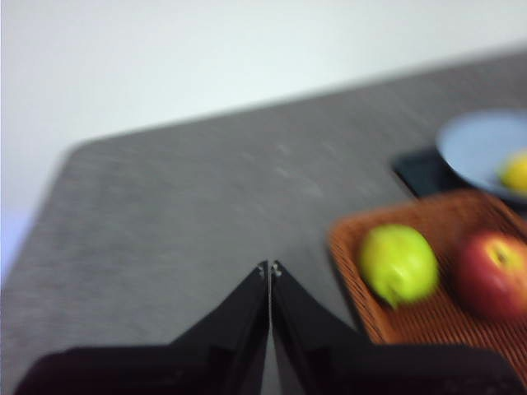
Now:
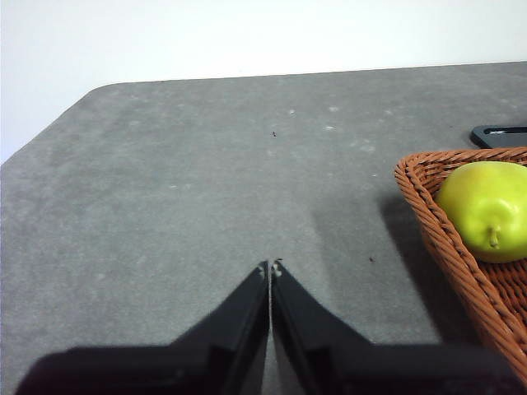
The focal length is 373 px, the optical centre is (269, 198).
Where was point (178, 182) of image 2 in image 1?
[166, 250]
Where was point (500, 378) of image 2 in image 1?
on the gripper
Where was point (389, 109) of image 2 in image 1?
[329, 143]
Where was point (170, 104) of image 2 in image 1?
[142, 162]
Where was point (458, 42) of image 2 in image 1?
[383, 61]
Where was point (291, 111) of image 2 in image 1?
[248, 156]
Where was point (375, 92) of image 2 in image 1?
[317, 124]
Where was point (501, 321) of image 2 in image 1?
hidden
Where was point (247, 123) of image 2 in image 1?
[213, 177]
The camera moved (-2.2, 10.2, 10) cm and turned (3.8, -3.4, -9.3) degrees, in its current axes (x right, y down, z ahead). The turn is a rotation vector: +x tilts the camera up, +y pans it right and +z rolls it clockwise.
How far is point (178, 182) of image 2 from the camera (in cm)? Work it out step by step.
Match in image 1: (166, 250)
Lens distortion: small
Corrected for the turn = (166, 250) rotated by (-3.8, 3.4, 9.3) degrees = (180, 259)
Shift in y = 259 - 182 = 77 px
Pixels from centre = 259 - 198 = 61 px
Depth = (focal length × move down - pixels from centre × move ahead) / shift = (373 × 10.2 - 61 × 10) / 77 = (3804.6 - 610) / 77 = 3194.6 / 77 = 41.5 cm
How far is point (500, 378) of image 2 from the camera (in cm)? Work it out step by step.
Match in image 1: it moves with the camera, so can't triangulate
Depth ≈ 5.2 cm
